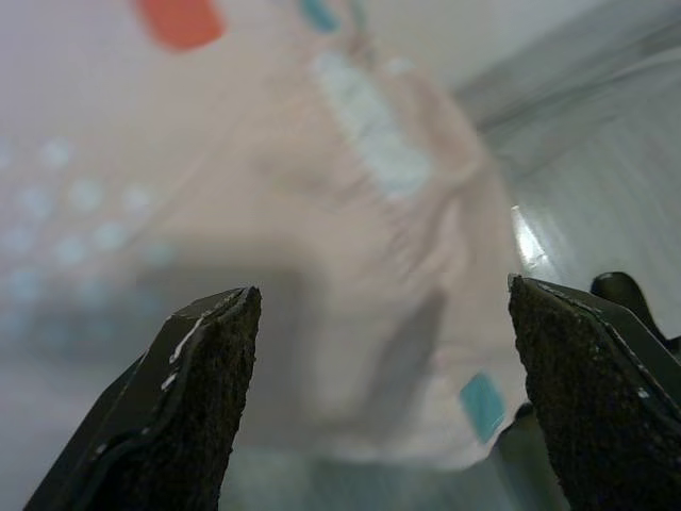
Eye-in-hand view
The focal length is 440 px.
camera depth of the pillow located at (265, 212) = 121 mm.
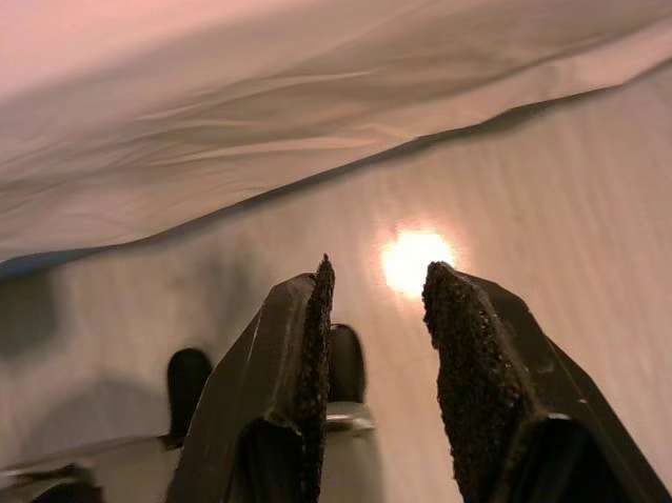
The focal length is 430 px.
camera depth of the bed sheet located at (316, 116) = 325 mm.
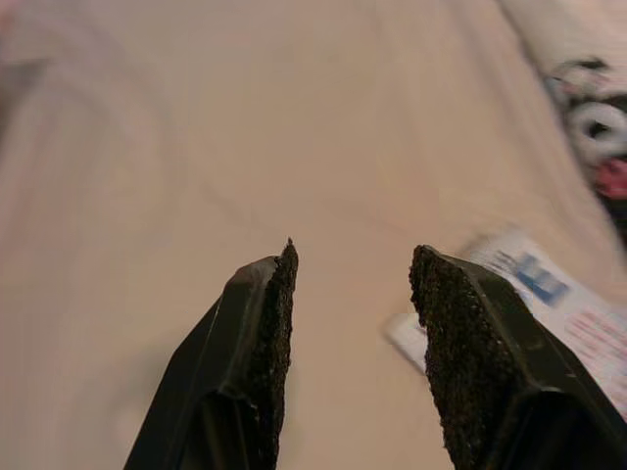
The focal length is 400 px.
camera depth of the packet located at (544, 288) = 335 mm.
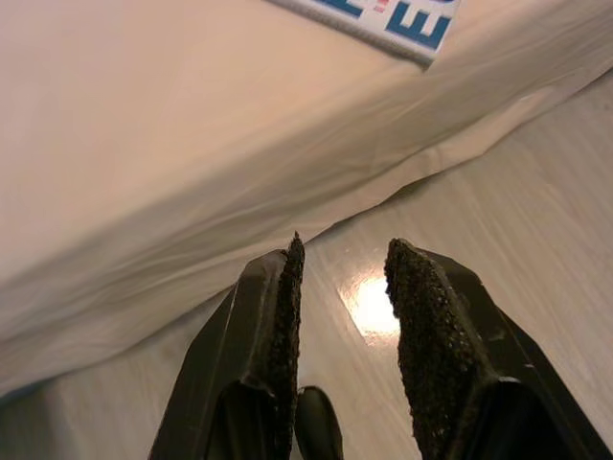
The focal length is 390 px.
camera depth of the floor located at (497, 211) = 721 mm.
